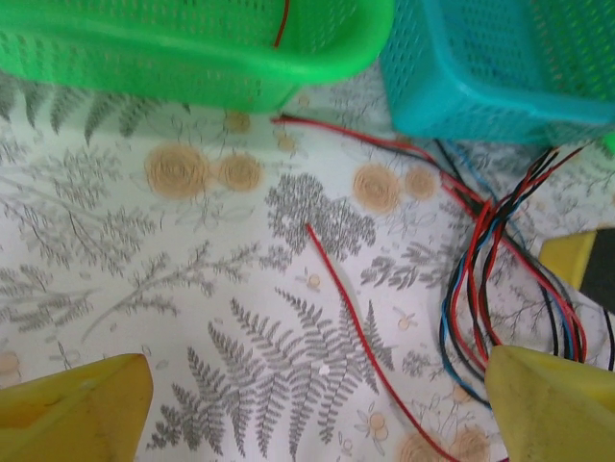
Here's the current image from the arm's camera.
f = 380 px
> Facing the lens head-on, would the blue basket @ (513, 71) be off to your left or right?
Left
> Someone sees this photo reflected in a mirror. Which half, left or right, should they look at to find the part of the blue basket @ (513, 71)?
Left
> Want the green basket @ (204, 52) closer to the image centre? Push it from which side, right or left?
Left
